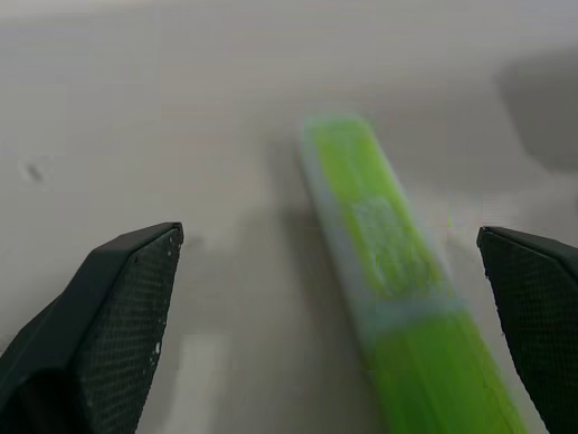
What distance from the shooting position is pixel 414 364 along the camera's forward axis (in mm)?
92

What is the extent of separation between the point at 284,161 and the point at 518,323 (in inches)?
3.48

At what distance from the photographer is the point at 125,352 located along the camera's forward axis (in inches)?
2.81

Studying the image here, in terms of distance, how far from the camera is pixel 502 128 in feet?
0.516

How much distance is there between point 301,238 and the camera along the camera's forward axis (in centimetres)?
13.0

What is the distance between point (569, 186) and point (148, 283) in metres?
0.132

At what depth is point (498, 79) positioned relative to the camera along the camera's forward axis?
0.570 feet

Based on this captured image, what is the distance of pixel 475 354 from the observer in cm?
9.4

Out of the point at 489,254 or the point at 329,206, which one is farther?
the point at 329,206

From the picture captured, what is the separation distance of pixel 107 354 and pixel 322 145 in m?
0.093

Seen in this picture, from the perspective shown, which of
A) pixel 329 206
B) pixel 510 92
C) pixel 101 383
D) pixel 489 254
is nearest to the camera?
pixel 101 383

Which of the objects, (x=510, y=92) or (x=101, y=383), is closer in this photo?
(x=101, y=383)

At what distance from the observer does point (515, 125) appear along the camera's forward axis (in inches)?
6.22

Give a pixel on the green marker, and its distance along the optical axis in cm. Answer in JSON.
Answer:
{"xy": [394, 310], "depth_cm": 10.0}

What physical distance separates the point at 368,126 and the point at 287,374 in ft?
0.275

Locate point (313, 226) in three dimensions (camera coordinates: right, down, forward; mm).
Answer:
(7, 3, 132)

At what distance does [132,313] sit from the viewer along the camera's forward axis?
0.074 meters

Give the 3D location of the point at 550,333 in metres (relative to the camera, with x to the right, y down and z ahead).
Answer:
(0.044, 0.020, 0.073)
